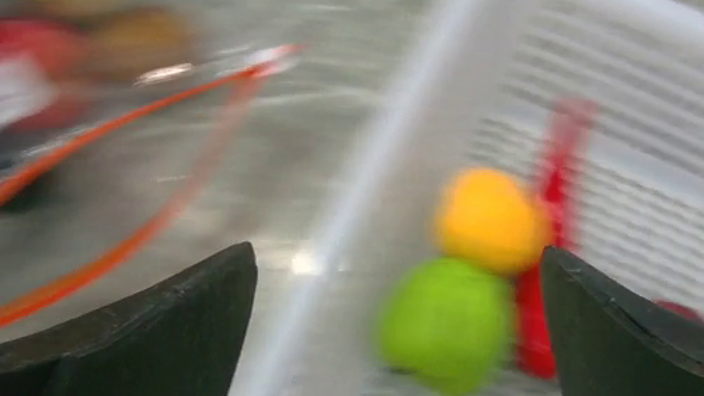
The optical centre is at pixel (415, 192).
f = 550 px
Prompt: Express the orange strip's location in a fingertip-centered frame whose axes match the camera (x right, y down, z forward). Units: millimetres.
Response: (-108, -93, 222)

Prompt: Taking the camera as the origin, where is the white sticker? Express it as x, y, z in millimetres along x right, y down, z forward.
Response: (-201, -48, 265)

